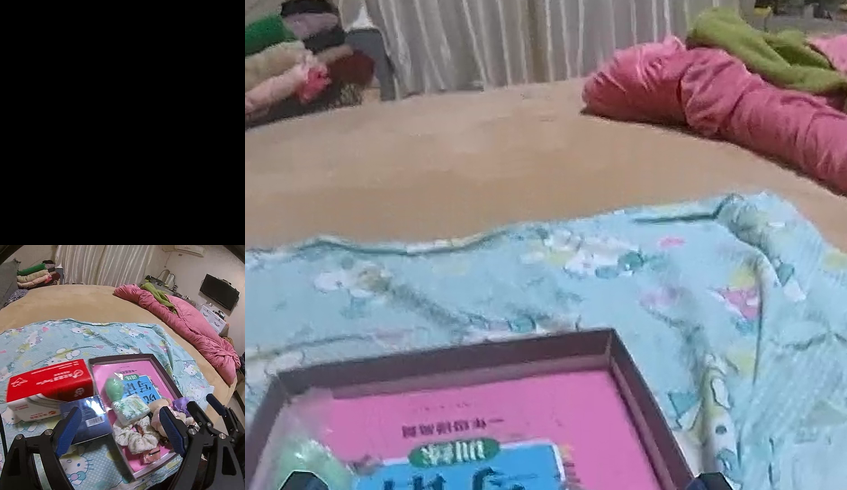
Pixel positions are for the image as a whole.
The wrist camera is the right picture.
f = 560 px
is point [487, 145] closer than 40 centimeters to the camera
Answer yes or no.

no

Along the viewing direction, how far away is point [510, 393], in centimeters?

~33.5 centimeters

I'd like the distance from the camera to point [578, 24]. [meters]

~2.799 meters

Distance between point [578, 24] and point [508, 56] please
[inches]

~16.5 inches

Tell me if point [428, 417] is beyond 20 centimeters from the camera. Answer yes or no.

yes

